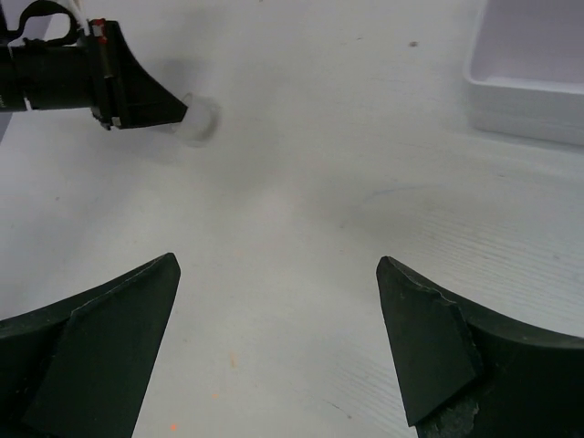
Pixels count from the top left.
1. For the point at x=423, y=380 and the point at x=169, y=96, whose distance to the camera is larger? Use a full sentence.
Depth comparison of the point at x=423, y=380 and the point at x=169, y=96: the farther is the point at x=169, y=96.
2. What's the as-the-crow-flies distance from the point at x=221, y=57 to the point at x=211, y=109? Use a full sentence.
Taking depth into account, the point at x=221, y=57 and the point at x=211, y=109 are 6.9 cm apart.
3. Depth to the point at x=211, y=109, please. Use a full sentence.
The camera sees the point at x=211, y=109 at a depth of 42.9 cm.
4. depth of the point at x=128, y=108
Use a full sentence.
In this image, the depth of the point at x=128, y=108 is roughly 36.6 cm.
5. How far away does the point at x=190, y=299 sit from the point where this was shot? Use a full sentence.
Judging by eye, the point at x=190, y=299 is 38.3 cm from the camera.
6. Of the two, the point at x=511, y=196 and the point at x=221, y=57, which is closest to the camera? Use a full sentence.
Of the point at x=511, y=196 and the point at x=221, y=57, the lower depth value goes to the point at x=511, y=196.
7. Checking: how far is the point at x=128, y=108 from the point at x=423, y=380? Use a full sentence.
The point at x=128, y=108 and the point at x=423, y=380 are 37.4 cm apart.
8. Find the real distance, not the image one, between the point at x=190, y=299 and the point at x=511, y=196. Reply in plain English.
Straight-line distance, the point at x=190, y=299 to the point at x=511, y=196: 31.5 cm.
